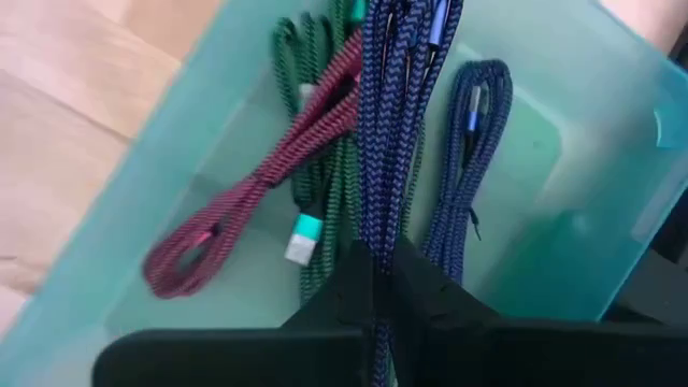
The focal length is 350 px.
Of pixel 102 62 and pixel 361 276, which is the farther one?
pixel 102 62

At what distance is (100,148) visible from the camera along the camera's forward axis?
0.578ft

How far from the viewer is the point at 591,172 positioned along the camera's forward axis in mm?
210

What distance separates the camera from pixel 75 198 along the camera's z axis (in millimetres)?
176

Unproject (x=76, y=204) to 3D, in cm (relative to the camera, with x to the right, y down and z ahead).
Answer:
(-13.5, 0.5, 17.7)

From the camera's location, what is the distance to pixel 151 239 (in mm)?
183

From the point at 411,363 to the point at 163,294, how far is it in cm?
14.0

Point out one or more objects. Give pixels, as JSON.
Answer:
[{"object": "blue braided USB cable", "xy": [389, 129]}]

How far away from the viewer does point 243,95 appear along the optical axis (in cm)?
18.3

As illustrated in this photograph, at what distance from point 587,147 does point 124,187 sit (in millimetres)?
264

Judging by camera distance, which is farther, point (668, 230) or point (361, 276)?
point (668, 230)

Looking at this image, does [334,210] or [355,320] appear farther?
[334,210]

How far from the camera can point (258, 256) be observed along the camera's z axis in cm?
19.0

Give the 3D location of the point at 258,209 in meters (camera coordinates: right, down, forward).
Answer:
(-0.044, 0.007, 0.188)

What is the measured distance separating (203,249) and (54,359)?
10.2cm

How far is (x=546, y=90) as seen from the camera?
20.4cm

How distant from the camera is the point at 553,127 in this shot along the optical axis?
0.206m

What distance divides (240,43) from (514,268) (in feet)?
0.659
